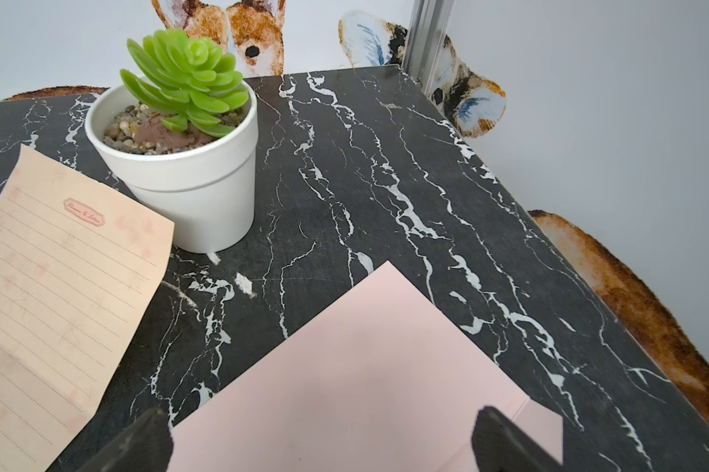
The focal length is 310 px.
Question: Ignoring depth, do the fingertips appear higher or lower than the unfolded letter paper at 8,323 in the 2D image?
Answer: Lower

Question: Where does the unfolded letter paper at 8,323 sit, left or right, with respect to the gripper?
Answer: Left

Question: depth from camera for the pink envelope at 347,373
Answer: About 179 mm

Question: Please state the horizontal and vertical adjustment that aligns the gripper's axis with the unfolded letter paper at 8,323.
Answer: 182 mm to the left / 31 mm down

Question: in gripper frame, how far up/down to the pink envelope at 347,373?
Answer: 53 mm down

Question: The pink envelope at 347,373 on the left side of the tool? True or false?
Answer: False

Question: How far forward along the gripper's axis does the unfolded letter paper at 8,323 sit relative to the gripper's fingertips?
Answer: About 79 mm

